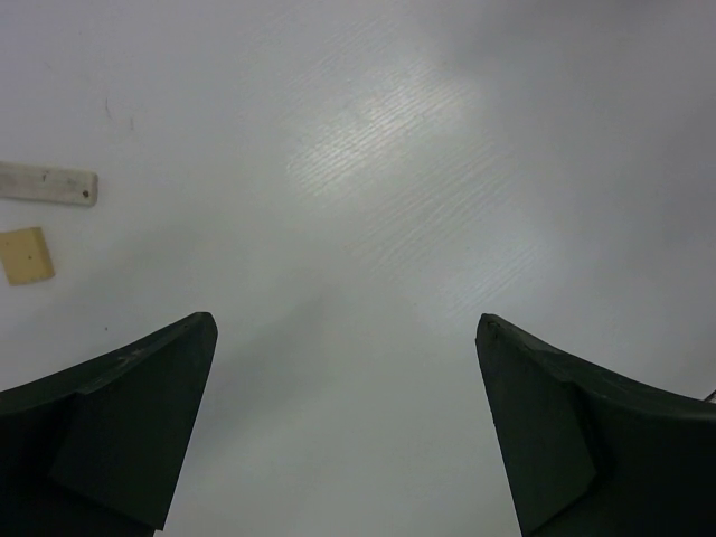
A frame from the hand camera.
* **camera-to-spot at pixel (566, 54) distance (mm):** 329
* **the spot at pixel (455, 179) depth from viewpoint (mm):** 324
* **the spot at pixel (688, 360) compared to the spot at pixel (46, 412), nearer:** spot at pixel (46, 412)
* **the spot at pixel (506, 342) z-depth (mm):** 122
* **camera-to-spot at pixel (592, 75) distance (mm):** 336
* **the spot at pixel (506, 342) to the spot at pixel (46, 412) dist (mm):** 105
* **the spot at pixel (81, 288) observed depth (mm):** 280
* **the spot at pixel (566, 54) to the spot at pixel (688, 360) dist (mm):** 295
